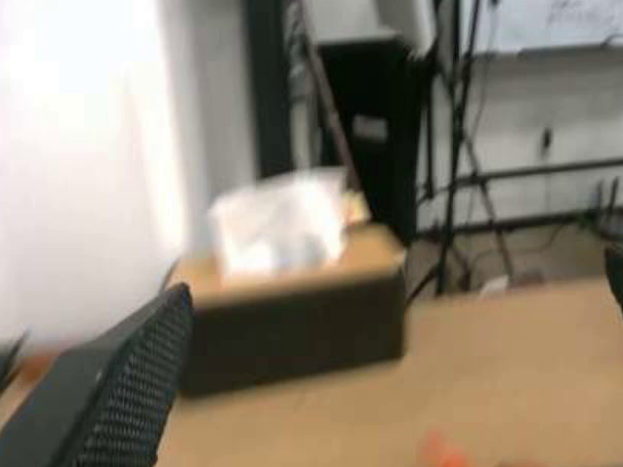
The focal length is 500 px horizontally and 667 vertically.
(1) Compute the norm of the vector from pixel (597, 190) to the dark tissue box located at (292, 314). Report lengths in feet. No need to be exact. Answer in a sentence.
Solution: From pixel (597, 190) to the dark tissue box located at (292, 314) it is 9 ft.
